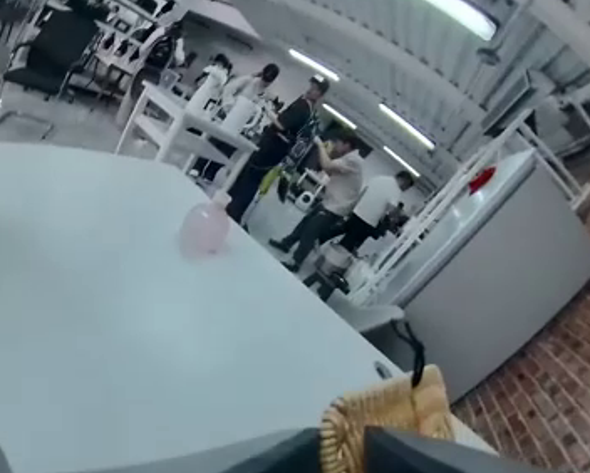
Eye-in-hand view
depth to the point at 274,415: 9.3 inches
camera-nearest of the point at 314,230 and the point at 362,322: The point at 362,322
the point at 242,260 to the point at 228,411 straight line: 12.4 inches
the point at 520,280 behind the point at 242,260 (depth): 7.3 inches
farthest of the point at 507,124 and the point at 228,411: The point at 507,124
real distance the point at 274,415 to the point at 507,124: 127.0 inches
